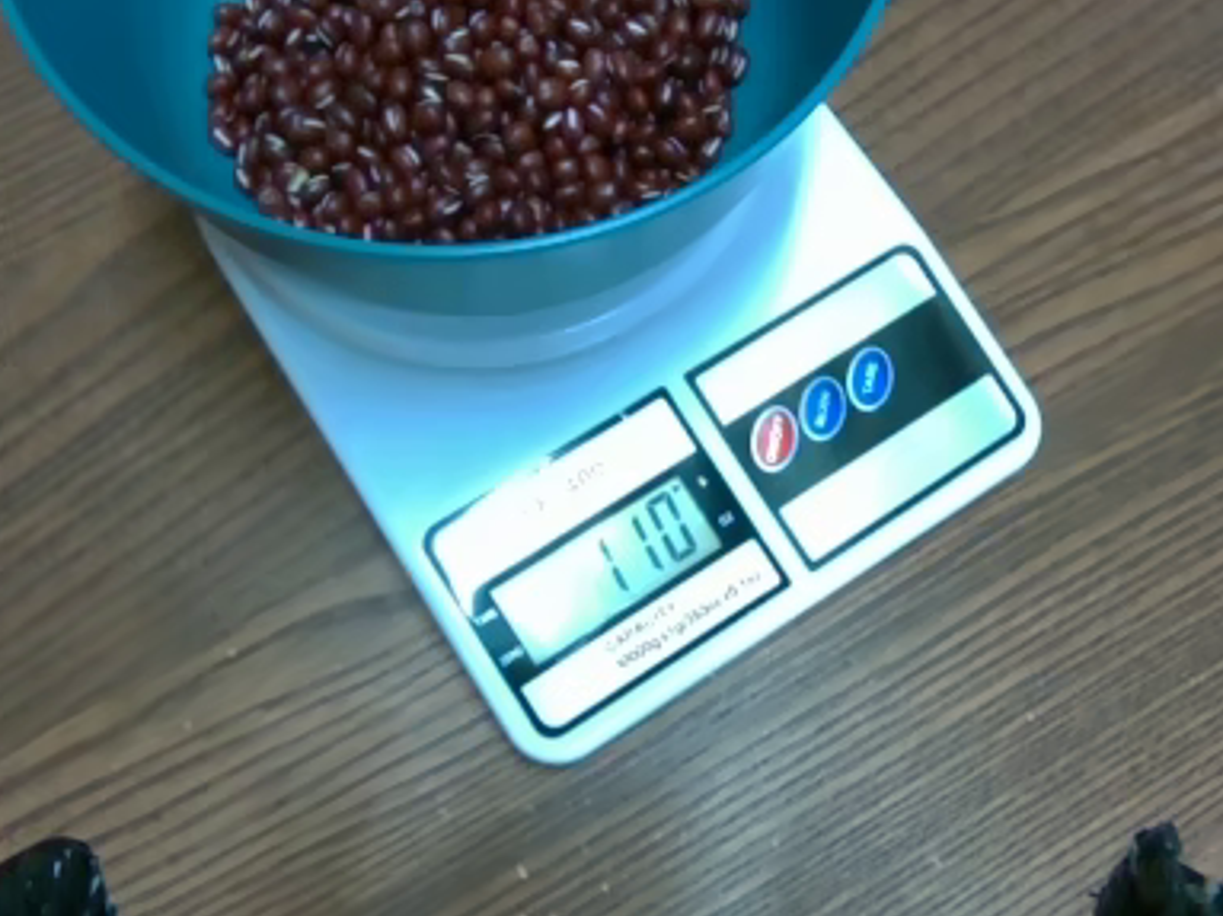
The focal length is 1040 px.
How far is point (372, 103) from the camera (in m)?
0.226
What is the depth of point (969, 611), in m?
0.258
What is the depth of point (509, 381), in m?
0.245
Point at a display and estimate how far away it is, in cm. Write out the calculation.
Pixel: (649, 544)
Edge pixels: (513, 627), (700, 511)
Apparent size = √((700 - 513)² + (627 - 511)²) = 220 px
Actual size ≈ 5.1 cm
Depth = focal length · actual size / apparent size = 1040 · 5.1 / 220 = 24.1 cm
